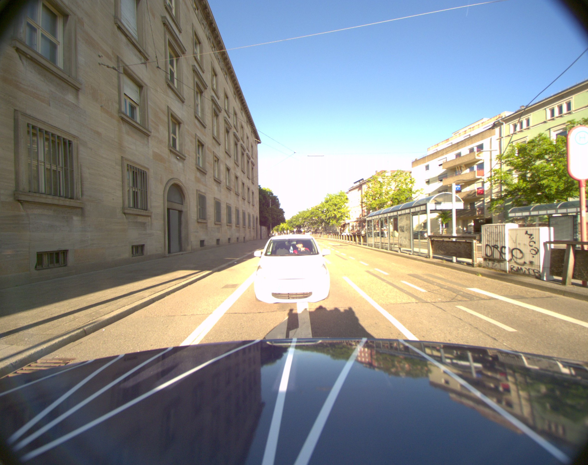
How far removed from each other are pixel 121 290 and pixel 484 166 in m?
41.9

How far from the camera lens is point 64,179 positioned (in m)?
6.81

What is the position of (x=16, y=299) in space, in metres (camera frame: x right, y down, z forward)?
(-6.69, 1.55, 4.96)

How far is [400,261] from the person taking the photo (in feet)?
33.7

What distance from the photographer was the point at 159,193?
444 inches

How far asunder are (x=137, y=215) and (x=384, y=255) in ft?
44.0

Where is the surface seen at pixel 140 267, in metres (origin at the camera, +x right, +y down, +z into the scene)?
(-6.92, 1.47, 9.25)

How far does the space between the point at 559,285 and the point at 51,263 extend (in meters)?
14.0

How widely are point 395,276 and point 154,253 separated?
1150cm

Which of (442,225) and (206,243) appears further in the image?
(442,225)

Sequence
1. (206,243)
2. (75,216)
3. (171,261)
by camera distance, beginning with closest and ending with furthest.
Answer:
(75,216)
(171,261)
(206,243)

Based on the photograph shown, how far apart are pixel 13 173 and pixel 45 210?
1120 mm

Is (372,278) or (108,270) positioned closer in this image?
(372,278)

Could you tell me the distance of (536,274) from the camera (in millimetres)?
5308

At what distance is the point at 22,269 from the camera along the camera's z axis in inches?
221

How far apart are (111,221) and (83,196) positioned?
1.35 metres

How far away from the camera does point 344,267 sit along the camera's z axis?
922 cm

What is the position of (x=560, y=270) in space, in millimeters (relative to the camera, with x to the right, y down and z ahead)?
(6314, 838, 4905)

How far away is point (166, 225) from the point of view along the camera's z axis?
1185 centimetres

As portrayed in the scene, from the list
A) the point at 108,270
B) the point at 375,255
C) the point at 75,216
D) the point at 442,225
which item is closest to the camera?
the point at 75,216

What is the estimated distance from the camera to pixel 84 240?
23.9 feet

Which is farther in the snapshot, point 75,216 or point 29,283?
point 75,216

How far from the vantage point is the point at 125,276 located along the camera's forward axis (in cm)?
750
